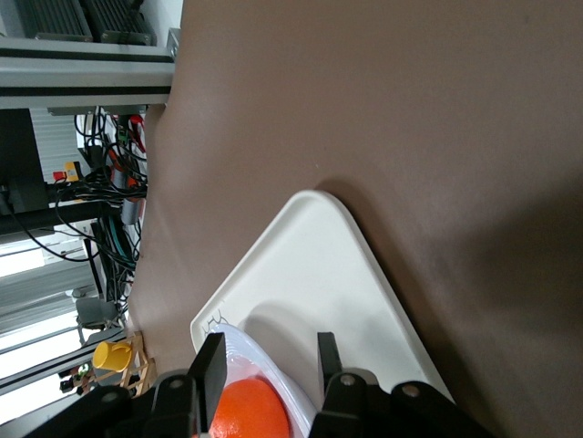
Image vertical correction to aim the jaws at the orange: down
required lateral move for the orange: left
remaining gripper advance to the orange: 11.1 cm
